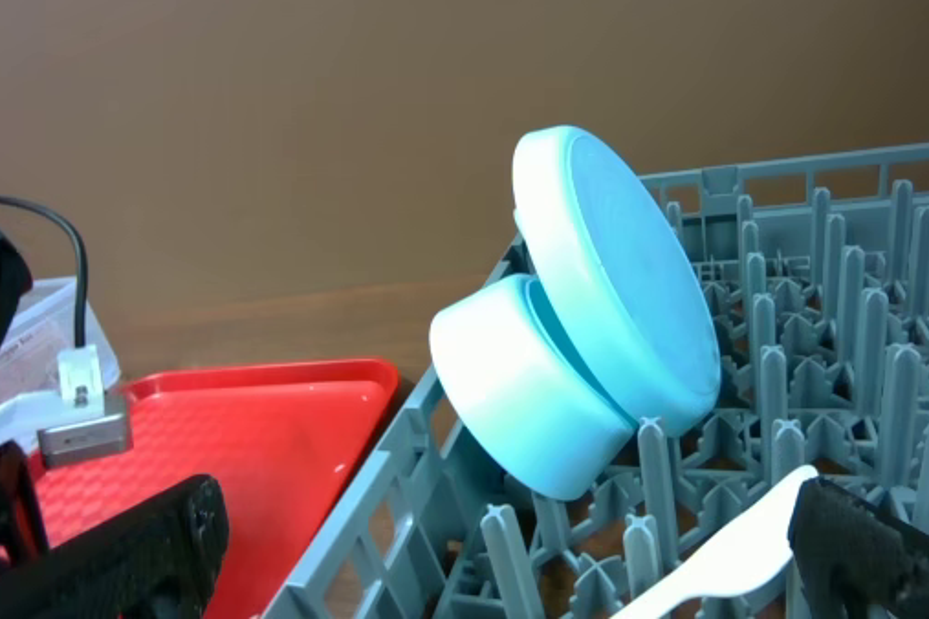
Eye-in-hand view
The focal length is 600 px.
What's the straight-line gap from fingertip to the bowls near (534, 400) (meters)? No need to be exact. Reply in plain English.
0.17 m.
